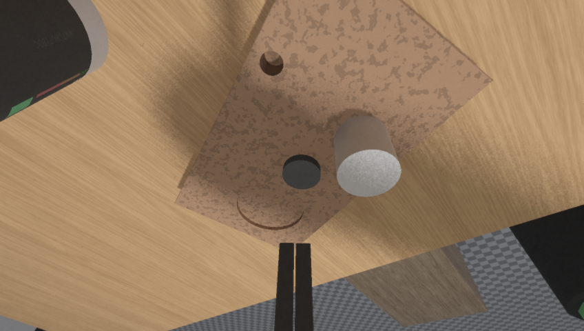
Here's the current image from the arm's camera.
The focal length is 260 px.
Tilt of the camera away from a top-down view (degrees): 39 degrees
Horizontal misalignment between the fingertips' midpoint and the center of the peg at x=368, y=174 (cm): 4 centimetres
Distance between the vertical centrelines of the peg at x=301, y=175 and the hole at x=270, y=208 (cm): 5 centimetres
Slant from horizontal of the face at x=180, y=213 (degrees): 0 degrees
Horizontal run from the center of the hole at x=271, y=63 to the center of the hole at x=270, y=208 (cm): 11 centimetres
